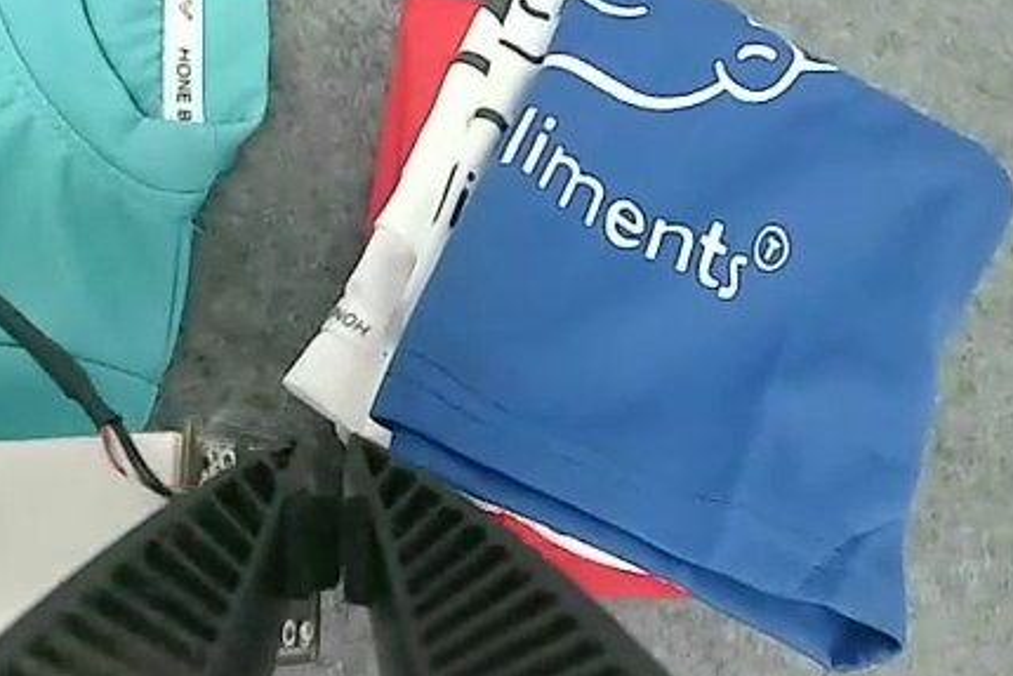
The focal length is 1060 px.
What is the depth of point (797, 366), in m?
0.29
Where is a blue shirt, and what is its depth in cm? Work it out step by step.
Location: (717, 255)
Endpoints: (482, 184), (936, 403)
Size in pixels = √((936 − 482)² + (403 − 184)²) = 504 px
Real size ≈ 14.0 cm
Depth = focal length × real size ÷ size in pixels = 1060 × 14.0 ÷ 504 = 29.4 cm
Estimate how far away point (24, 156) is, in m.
0.28
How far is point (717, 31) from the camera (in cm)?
31.3
